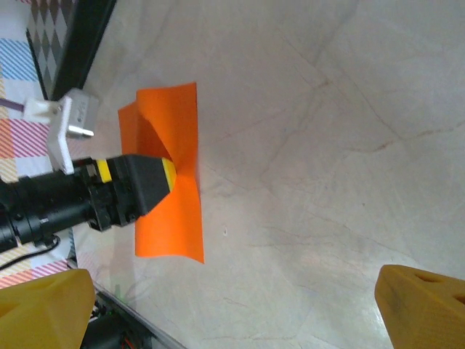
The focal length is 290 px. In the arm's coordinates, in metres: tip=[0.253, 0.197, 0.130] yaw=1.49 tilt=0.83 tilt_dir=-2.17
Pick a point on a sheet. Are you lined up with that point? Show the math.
Sheet: at (173, 218)
Going straight down, the gripper lands at: (365, 217)
Error right in the picture ≈ -0.204 m
Error up in the picture ≈ -0.032 m
Picture right, in the arm's axes = (cos(yaw), sin(yaw)) = (cos(1.49), sin(1.49)) = (0.081, 0.997)
Picture up, in the arm's axes = (-sin(yaw), cos(yaw)) = (-0.997, 0.081)
Move = error right * picture right + error up * picture up = -0.204 * (0.081, 0.997) + (-0.032) * (-0.997, 0.081) = (0.015, -0.206) m
Goal = tip + move = (0.253, 0.197) + (0.015, -0.206) = (0.268, -0.009) m
Length of the move = sqrt(0.015^2 + (-0.206)^2) = 0.207 m
Lined up (within 0.02 m)? 0.207 >= 0.02, so no
